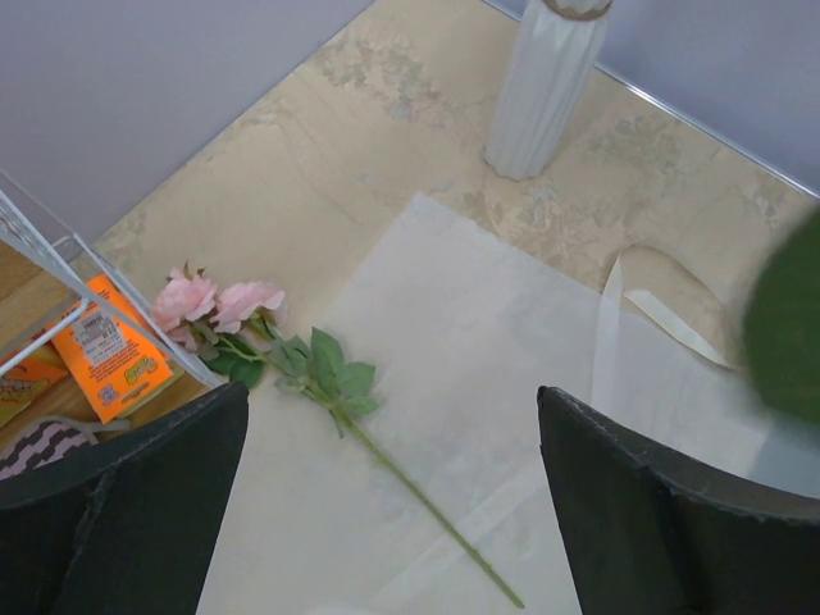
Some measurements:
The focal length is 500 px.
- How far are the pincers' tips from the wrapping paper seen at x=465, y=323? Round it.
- 16 in
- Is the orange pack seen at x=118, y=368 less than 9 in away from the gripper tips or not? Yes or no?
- No
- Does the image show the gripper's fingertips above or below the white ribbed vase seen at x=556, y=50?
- Below
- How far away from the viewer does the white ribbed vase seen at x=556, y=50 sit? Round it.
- 17 in
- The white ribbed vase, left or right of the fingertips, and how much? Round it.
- Right 5 in
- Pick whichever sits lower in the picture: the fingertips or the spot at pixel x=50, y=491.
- The spot at pixel x=50, y=491
